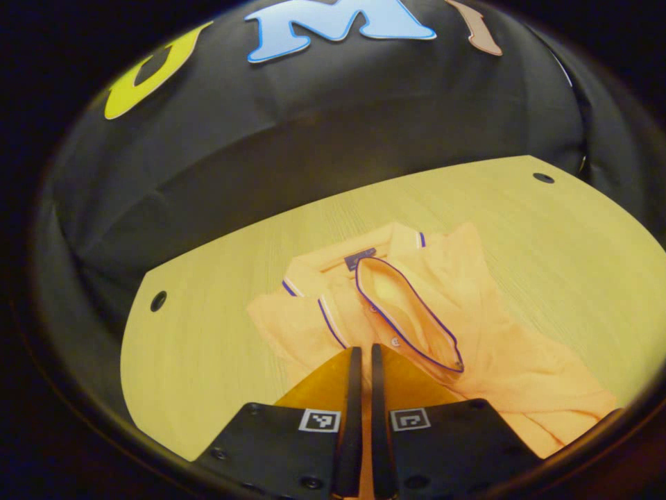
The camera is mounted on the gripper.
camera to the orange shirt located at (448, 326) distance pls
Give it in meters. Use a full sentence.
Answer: Relative to the camera, the orange shirt located at (448, 326) sits at a depth of 0.142 meters.
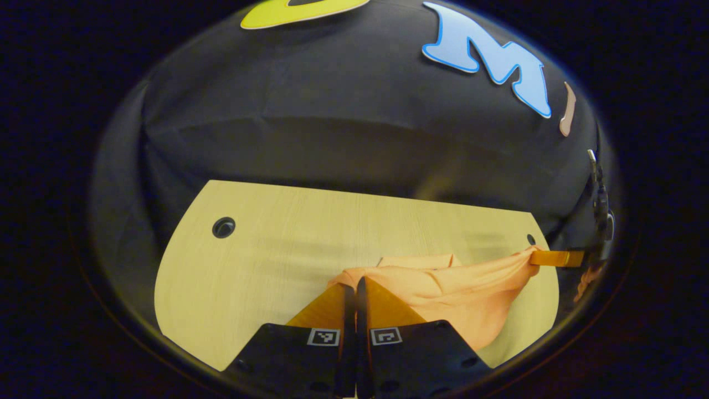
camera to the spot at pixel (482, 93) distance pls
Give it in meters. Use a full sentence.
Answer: Relative to the camera, the spot at pixel (482, 93) sits at a depth of 0.324 meters.
